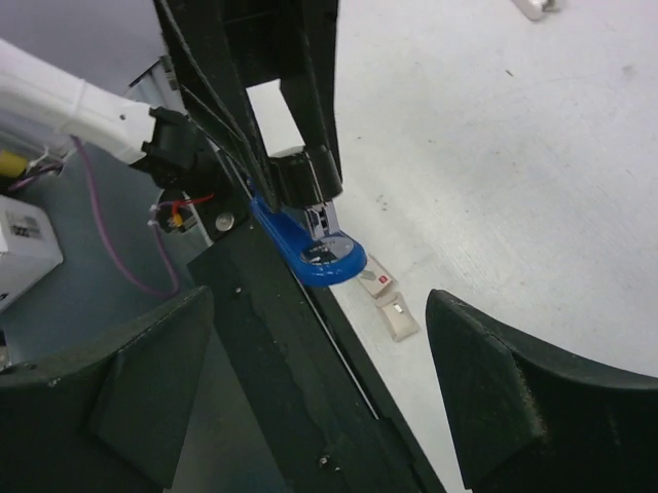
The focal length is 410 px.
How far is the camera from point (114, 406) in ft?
0.258

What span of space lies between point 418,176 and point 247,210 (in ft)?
0.811

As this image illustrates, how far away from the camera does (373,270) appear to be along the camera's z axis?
49.4cm

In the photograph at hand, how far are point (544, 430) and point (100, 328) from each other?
697 millimetres

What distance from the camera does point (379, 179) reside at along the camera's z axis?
0.539 metres

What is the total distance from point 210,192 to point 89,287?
0.267m

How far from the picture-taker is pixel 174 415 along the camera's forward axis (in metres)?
0.110

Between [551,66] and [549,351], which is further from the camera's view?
[551,66]

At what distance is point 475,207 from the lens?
19.18 inches

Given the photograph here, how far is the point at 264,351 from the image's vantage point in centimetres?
52.9

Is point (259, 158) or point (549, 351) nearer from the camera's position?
point (549, 351)

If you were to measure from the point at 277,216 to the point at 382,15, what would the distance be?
49.5 cm

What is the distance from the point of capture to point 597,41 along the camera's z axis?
488 mm

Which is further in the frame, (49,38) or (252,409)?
(49,38)

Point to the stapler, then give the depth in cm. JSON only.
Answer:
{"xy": [308, 247], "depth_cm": 20.8}

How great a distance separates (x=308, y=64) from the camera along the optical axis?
7.25 inches

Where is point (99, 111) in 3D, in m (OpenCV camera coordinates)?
(-0.252, -0.148, 0.444)

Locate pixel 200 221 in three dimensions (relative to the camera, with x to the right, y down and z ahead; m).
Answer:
(-0.191, -0.036, 0.613)
